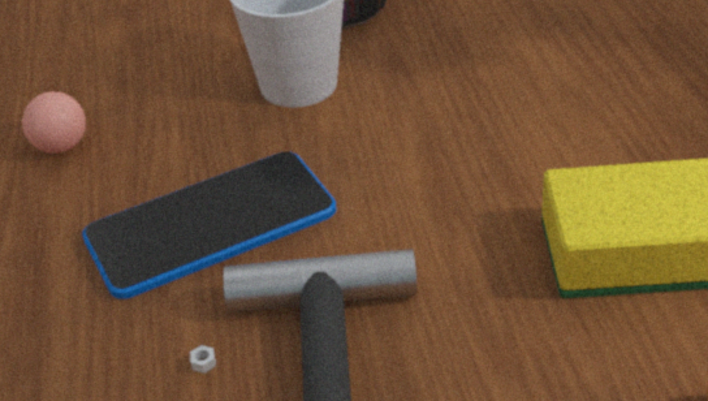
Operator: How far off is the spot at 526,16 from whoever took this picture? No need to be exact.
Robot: 87 cm
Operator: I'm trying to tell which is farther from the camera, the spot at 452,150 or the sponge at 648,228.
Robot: the spot at 452,150
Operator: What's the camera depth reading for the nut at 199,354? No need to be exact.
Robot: 62 cm
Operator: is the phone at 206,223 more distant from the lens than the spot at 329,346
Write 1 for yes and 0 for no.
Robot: 1
